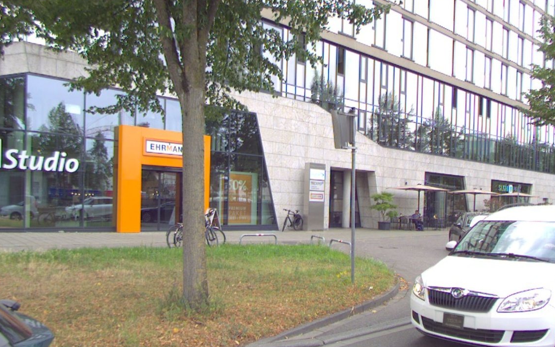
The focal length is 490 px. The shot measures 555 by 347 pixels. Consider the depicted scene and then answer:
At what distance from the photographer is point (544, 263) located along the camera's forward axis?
507cm

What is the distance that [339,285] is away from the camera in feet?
27.4

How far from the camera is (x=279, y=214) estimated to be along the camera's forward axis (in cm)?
2434

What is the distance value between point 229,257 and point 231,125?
2692 centimetres

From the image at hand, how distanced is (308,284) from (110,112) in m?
4.64

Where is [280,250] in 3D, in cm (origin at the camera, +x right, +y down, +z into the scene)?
(8, 206, 1342)

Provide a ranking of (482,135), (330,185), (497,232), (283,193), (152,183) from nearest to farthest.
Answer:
(497,232) < (283,193) < (330,185) < (482,135) < (152,183)

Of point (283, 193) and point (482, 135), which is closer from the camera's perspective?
point (283, 193)

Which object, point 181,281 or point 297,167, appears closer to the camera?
point 181,281

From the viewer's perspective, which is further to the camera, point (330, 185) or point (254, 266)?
point (330, 185)

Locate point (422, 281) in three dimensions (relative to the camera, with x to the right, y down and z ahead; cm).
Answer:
(169, 122, 564)

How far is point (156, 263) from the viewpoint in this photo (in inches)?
391

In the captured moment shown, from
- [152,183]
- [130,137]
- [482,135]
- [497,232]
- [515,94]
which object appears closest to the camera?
[497,232]

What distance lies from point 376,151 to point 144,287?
933 inches

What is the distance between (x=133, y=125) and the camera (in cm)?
1896

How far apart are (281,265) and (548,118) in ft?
50.6

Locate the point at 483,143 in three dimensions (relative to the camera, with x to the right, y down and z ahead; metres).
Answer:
(16.23, -2.19, 38.70)

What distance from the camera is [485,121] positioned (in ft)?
128

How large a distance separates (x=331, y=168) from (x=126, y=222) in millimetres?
14121

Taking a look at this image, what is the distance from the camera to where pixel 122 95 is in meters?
8.79

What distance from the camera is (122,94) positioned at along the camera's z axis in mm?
8748

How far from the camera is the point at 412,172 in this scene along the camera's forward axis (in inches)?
1260

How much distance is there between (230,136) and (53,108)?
603 inches
